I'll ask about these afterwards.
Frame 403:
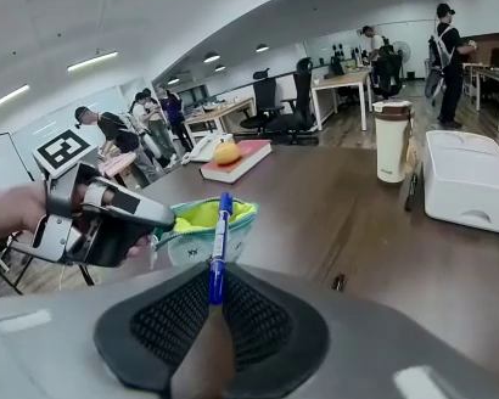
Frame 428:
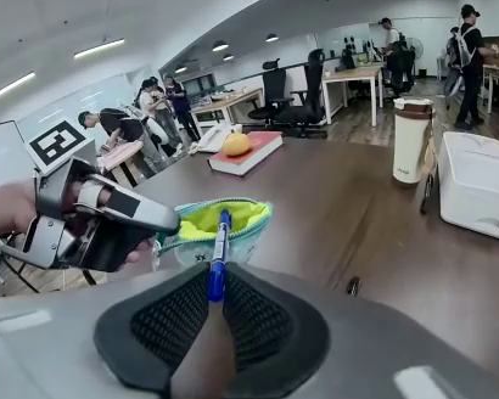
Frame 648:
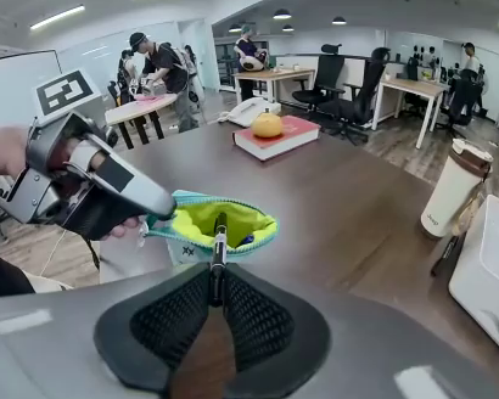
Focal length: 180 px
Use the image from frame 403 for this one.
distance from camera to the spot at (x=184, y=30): 2.71 meters.
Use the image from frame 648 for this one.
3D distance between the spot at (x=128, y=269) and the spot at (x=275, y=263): 0.27 meters.
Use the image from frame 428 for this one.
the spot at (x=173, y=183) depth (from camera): 0.68 meters.
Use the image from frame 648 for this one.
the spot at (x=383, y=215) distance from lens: 0.37 meters.
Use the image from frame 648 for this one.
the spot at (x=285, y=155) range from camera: 0.58 meters.
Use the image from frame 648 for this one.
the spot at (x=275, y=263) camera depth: 0.32 meters.
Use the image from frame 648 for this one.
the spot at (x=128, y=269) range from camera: 0.30 meters.
